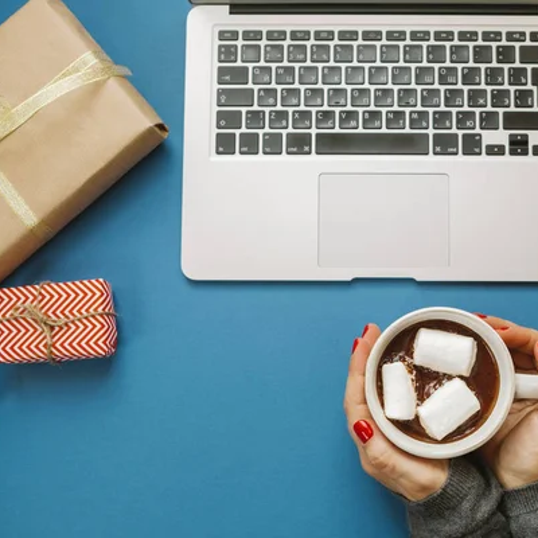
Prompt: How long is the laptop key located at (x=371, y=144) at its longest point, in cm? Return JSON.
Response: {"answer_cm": 9.0}

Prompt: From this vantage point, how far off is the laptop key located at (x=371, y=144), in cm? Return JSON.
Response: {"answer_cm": 89.8}

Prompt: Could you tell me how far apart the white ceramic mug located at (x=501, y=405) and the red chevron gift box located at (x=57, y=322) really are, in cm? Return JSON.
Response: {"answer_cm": 35.9}

